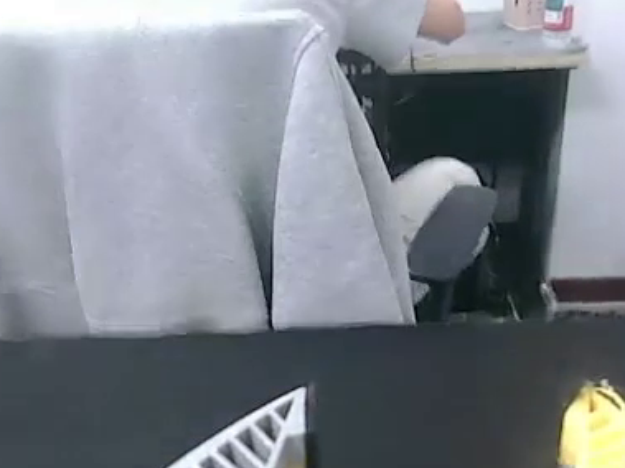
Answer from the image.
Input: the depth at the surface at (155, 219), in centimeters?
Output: 62.7
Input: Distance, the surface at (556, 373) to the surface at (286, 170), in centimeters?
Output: 26.3
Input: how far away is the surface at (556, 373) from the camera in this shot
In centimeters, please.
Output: 50.7
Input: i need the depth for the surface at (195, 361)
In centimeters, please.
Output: 56.0
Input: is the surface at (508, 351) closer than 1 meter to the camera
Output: Yep
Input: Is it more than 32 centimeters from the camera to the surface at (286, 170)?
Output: Yep
